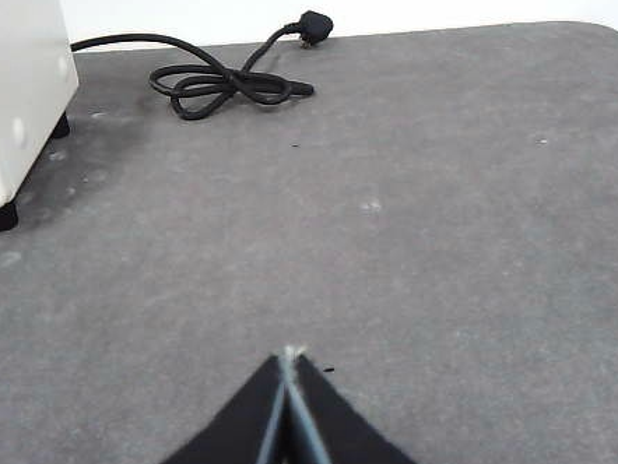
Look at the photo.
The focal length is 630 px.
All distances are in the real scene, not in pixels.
Please compute the straight-line distance between the spot at pixel x=562, y=263 and the spot at pixel x=153, y=129.

Best guess: 0.342 m.

What distance is the spot at pixel x=243, y=55 from the camera at?

Approximately 0.700 m.

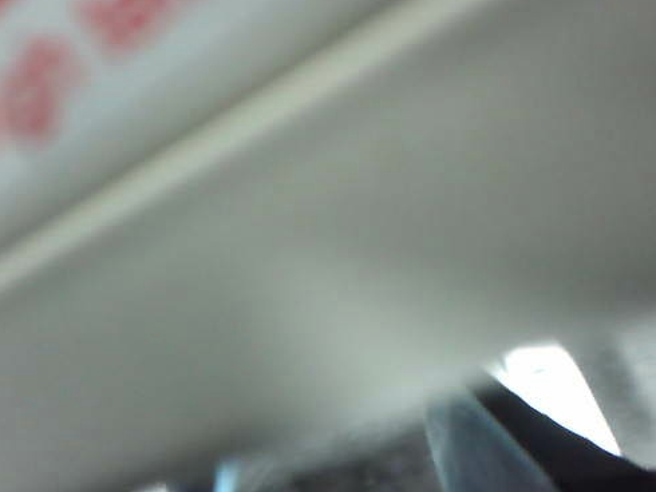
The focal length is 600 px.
Please compute the straight-line distance between the spot at pixel x=30, y=425 and the spot at pixel x=68, y=252.

Best guess: 0.030 m.

What distance is the spot at pixel x=126, y=265 from the camera at?

Approximately 0.091 m.

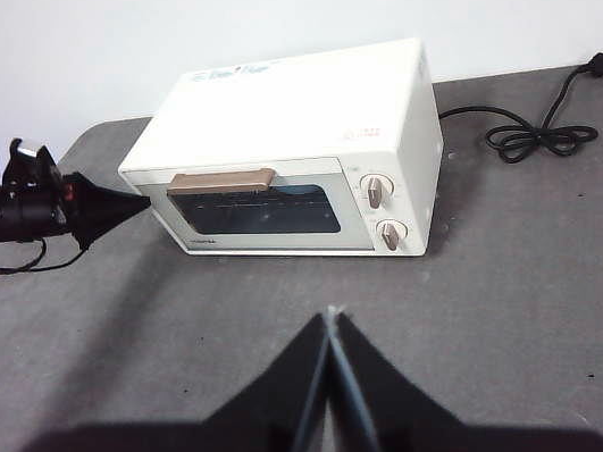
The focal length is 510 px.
Please compute the straight-line distance between the spot at pixel x=388, y=132 and the spot at pixel x=175, y=333.

Best guess: 0.403 m.

What distance is the spot at pixel x=386, y=437 from the camera at?

Approximately 0.069 m.

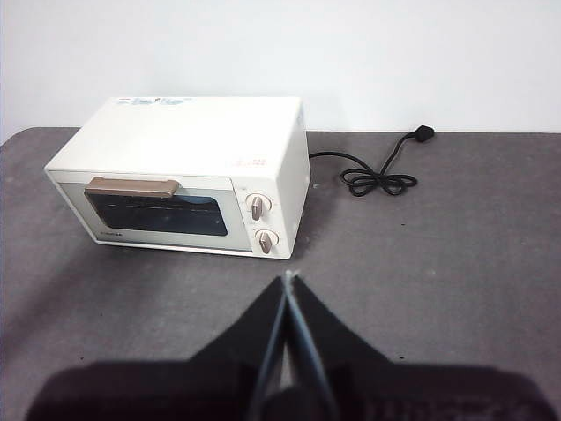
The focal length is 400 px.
Please compute the straight-line distance between the spot at pixel x=453, y=152 and the spot at pixel x=202, y=77.

Best guess: 0.570 m.

What distance is the spot at pixel x=281, y=329 from the camera at?

Approximately 0.107 m.

